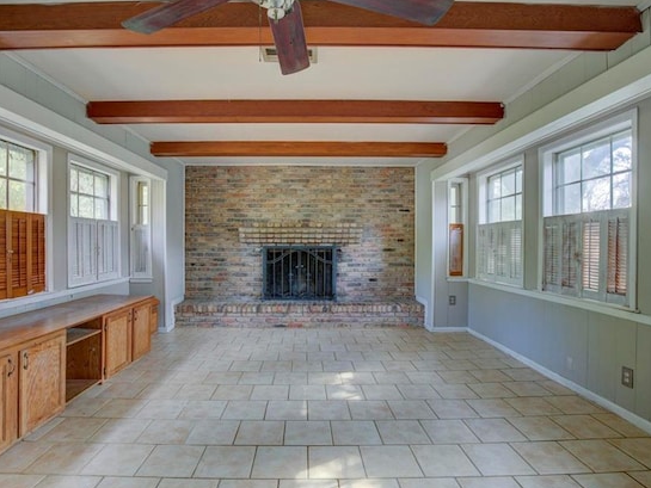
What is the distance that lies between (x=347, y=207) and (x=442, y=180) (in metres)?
1.72

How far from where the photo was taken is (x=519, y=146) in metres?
3.83

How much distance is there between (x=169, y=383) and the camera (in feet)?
11.4

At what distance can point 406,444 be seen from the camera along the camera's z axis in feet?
8.33

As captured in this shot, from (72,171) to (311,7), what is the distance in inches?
134

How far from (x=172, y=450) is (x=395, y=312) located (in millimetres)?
4292

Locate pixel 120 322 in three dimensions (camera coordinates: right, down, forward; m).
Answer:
(-2.22, 0.85, 3.72)

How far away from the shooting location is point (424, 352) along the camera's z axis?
4668 millimetres

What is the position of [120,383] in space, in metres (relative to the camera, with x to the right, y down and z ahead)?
(-2.06, 1.40, 3.45)

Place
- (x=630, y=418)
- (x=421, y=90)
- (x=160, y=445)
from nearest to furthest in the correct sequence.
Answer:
(x=160, y=445)
(x=630, y=418)
(x=421, y=90)

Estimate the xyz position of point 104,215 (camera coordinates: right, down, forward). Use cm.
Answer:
(-303, -39, 470)

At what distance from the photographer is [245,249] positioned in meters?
6.45

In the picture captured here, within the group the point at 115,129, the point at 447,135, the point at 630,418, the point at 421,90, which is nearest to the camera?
the point at 630,418

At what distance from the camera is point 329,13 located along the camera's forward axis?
7.32 ft

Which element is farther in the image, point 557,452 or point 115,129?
point 115,129

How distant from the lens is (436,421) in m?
2.88

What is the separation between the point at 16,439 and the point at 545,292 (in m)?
4.75

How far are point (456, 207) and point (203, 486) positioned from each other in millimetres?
5115

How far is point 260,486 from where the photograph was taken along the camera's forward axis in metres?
2.05

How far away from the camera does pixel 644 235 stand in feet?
8.94

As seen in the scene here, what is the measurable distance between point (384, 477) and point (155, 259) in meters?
4.52

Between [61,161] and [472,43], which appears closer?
[472,43]
